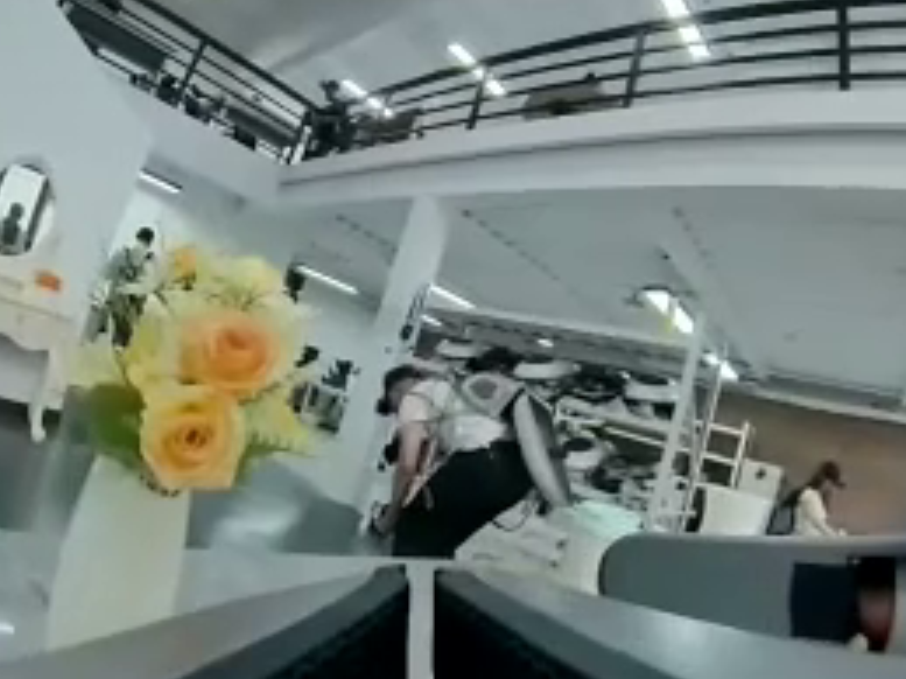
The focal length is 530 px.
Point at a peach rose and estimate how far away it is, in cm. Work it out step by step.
Position in the image: (190, 428)
Opposite edges: (141, 439), (243, 439)
Apparent span = 243 - 141 = 102 px
Physical span ≈ 3.9 cm
Distance from the camera = focal length * physical span / apparent span = 530 * 3.9 / 102 = 20.3 cm
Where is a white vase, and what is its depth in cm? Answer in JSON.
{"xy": [120, 547], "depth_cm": 26.2}
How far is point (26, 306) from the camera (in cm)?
269.5
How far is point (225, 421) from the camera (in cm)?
19.8
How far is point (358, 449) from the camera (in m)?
3.822
